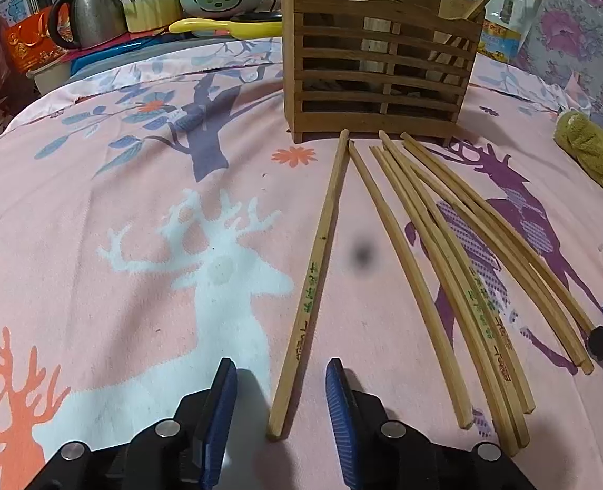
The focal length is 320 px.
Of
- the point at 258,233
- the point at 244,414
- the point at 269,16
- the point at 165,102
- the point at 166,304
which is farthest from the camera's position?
the point at 269,16

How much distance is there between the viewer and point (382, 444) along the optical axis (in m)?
0.070

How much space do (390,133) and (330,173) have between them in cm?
8.1

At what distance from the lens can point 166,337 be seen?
127 mm

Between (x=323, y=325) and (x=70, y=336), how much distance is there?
0.121 meters

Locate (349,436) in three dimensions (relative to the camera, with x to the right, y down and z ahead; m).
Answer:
(0.014, 0.050, 0.075)

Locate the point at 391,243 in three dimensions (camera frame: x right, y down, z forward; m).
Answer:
(0.049, -0.002, 0.173)

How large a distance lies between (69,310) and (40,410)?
0.054 metres

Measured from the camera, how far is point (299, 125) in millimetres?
232

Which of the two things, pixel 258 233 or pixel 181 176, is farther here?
pixel 181 176

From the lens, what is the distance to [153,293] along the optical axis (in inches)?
5.57

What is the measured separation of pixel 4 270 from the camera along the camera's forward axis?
5.65 inches

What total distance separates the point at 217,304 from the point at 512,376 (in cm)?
14.5

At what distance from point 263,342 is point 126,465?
8.1 centimetres

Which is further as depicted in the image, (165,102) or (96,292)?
(165,102)

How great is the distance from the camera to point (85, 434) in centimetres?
9.2

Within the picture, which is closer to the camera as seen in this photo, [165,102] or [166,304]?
[166,304]

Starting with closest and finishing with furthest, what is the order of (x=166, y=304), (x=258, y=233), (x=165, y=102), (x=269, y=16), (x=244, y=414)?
(x=244, y=414)
(x=166, y=304)
(x=258, y=233)
(x=165, y=102)
(x=269, y=16)

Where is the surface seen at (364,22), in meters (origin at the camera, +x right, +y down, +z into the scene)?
(0.045, -0.154, 0.182)

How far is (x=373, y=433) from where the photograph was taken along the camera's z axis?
0.075 metres

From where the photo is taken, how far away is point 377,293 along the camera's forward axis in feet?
0.494

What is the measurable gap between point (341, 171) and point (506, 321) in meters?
0.138

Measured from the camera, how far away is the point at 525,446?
0.098 metres
